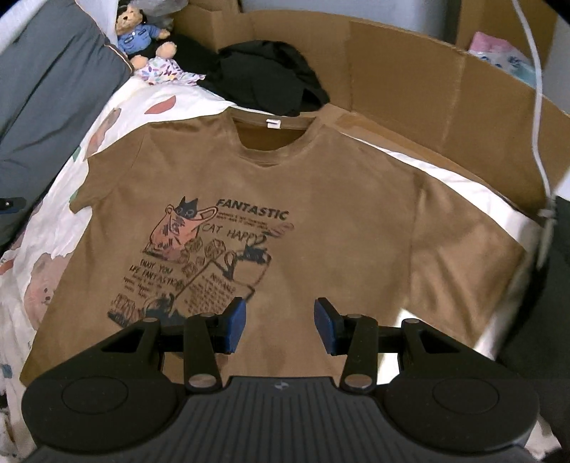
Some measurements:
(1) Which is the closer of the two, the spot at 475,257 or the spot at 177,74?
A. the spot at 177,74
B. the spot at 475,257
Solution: B
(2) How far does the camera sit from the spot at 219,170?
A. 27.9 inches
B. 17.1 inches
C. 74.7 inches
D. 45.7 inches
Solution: B
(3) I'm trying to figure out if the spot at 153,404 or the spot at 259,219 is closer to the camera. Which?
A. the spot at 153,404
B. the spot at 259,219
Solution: A
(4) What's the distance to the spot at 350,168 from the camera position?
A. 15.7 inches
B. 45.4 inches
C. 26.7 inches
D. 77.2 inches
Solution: A
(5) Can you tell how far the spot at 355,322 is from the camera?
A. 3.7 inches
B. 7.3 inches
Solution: A
